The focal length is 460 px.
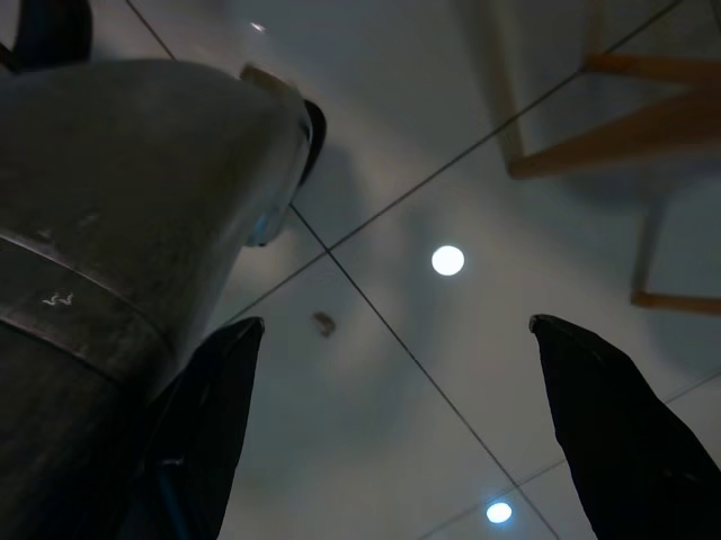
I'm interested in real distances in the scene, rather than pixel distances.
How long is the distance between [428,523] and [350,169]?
2.100 feet

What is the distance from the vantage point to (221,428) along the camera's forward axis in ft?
0.258

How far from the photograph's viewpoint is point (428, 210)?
0.601m

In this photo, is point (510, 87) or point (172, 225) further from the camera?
point (510, 87)

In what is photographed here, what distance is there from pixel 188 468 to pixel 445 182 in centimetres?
55.8

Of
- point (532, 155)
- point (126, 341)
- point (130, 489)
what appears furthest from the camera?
point (532, 155)

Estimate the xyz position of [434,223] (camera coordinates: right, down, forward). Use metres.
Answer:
(0.100, -0.056, 0.607)

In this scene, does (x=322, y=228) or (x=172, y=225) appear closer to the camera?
(x=172, y=225)

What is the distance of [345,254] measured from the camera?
61.7cm

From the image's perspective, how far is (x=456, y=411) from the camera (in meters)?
0.732

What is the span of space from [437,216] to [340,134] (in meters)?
0.165

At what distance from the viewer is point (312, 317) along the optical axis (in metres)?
0.646

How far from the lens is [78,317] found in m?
0.080

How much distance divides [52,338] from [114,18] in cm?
57.5

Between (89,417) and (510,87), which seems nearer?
(89,417)

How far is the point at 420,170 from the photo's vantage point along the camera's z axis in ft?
1.941

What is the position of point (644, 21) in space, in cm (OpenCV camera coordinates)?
(34.0, -29.0, 53.7)

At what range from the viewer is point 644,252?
0.625m

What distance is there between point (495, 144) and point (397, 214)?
152 mm

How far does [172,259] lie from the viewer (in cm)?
10.3

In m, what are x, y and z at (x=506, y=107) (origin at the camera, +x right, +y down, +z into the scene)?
(0.183, -0.197, 0.564)

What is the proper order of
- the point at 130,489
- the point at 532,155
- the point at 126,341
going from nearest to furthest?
the point at 130,489 → the point at 126,341 → the point at 532,155
